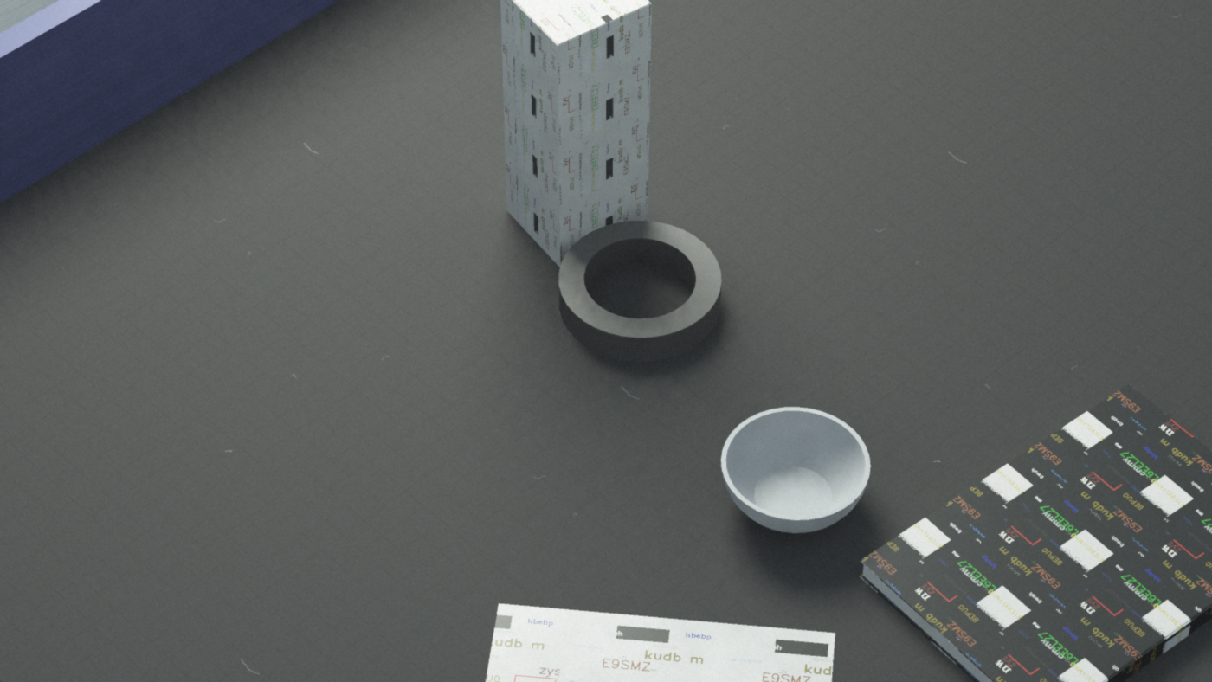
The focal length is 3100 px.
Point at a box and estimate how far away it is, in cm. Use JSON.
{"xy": [576, 116], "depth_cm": 204.4}
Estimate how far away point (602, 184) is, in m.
2.11
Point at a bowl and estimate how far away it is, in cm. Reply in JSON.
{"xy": [795, 468], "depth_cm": 201.0}
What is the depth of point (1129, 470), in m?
1.99
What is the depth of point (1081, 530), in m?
1.96
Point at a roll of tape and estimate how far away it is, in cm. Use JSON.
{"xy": [640, 331], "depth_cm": 206.5}
